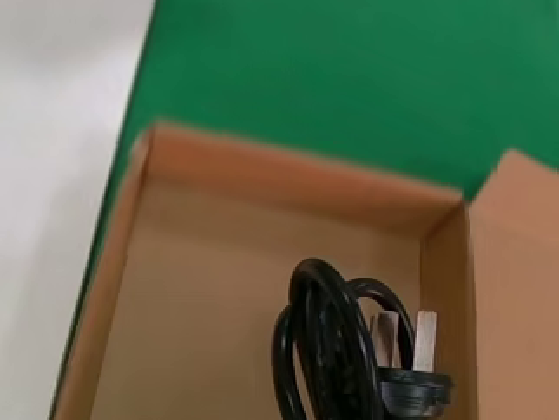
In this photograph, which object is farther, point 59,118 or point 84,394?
point 59,118

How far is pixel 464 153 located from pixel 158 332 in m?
0.23

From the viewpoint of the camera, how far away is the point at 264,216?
0.39 metres

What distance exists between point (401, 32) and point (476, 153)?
0.10 m

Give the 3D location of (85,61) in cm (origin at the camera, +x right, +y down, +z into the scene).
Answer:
(-10.9, -8.4, 39.9)

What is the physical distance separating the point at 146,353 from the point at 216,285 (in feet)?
0.17

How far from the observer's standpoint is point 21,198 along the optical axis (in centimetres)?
35.6

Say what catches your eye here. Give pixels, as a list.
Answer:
- cord (337,377)

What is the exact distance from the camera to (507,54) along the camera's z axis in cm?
49.4

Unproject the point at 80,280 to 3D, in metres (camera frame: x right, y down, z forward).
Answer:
(-0.098, 0.035, 0.346)

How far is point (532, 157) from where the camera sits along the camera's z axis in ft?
1.50

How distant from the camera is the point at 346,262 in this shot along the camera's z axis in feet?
1.28

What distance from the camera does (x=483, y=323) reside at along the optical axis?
342 millimetres

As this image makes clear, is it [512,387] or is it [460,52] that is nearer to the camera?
[512,387]

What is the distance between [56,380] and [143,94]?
16.7 cm

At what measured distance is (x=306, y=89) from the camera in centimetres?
43.4

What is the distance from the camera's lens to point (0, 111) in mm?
372
